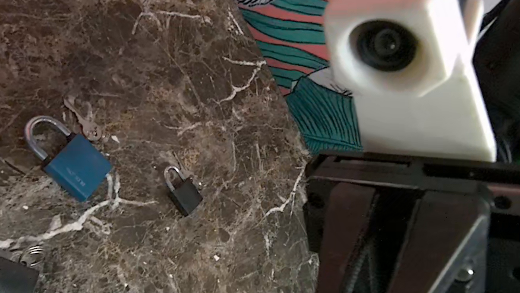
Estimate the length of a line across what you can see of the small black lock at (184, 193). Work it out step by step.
Physical size ≈ 5.3 cm
Edges: (166, 167), (195, 209)
Size in the image = sqrt((195 - 166)^2 + (209 - 167)^2) = 51 px
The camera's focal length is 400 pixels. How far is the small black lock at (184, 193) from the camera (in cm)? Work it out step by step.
Depth = focal length * physical size / size in the image = 400 * 5.3 / 51 = 41.6 cm
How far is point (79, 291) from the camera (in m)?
0.318
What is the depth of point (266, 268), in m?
0.500
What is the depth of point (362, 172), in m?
0.167
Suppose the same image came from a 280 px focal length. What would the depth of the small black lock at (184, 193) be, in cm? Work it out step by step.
Depth = focal length * physical size / size in the image = 280 * 5.3 / 51 = 29.1 cm
